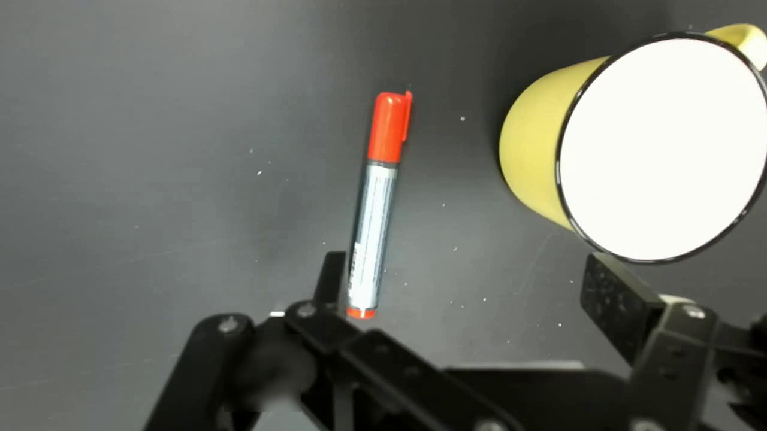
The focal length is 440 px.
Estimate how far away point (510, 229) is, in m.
0.277
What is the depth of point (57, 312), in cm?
25.6
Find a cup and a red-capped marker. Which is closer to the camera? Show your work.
Cup: at (635, 130), depth ≈ 18.1 cm
Red-capped marker: at (392, 103), depth ≈ 23.9 cm
Depths: 18.1 < 23.9
Answer: cup
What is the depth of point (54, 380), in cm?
26.5
